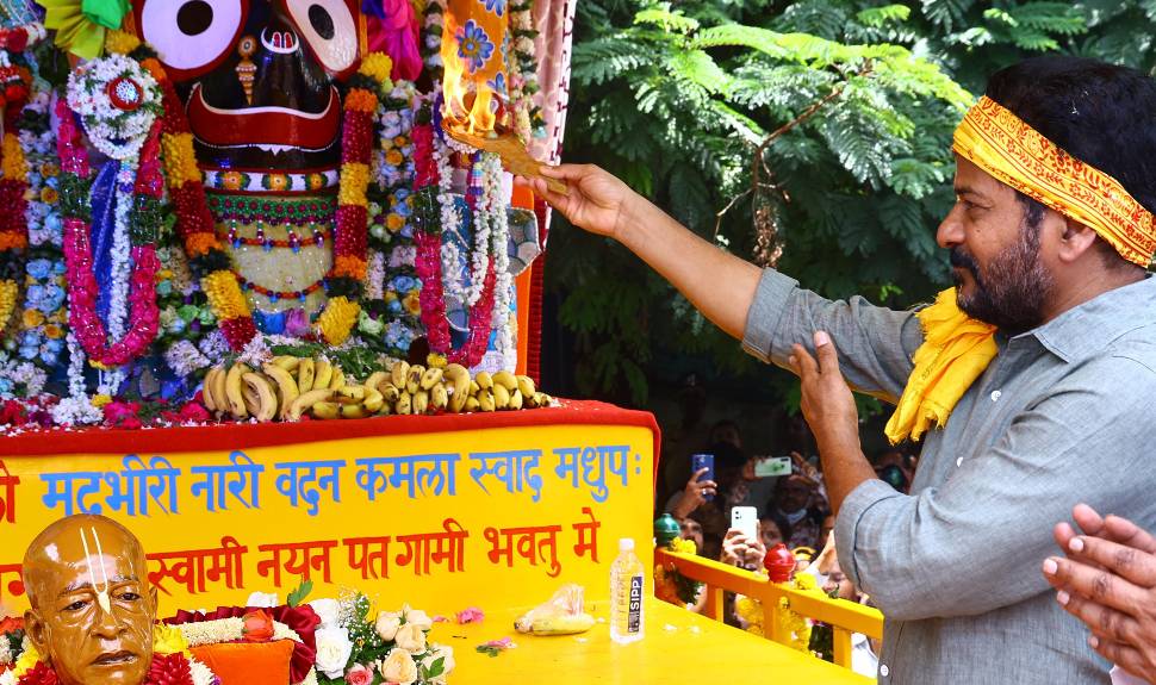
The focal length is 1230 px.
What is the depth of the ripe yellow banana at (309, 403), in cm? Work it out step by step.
Opposite edges: (286, 419), (328, 388)
Real size: about 18.6 cm
Apparent size = sqrt((328 - 286)^2 + (419 - 388)^2) = 52 px
Depth = focal length * real size / apparent size = 1230 * 18.6 / 52 = 440.0 cm
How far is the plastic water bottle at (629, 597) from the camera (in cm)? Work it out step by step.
Opposite edges: (627, 538), (627, 643)
Real size: about 34.8 cm
Apparent size = 643 - 538 = 105 px
Depth = focal length * real size / apparent size = 1230 * 34.8 / 105 = 407.7 cm
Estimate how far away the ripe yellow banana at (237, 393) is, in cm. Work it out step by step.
Opposite edges: (237, 362), (236, 417)
Real size: about 19.4 cm
Apparent size = sqrt((237 - 236)^2 + (417 - 362)^2) = 55 px
Depth = focal length * real size / apparent size = 1230 * 19.4 / 55 = 433.9 cm
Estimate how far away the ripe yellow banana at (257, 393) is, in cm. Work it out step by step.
Opposite edges: (253, 372), (267, 421)
Real size: about 18.2 cm
Apparent size = sqrt((267 - 253)^2 + (421 - 372)^2) = 51 px
Depth = focal length * real size / apparent size = 1230 * 18.2 / 51 = 438.9 cm
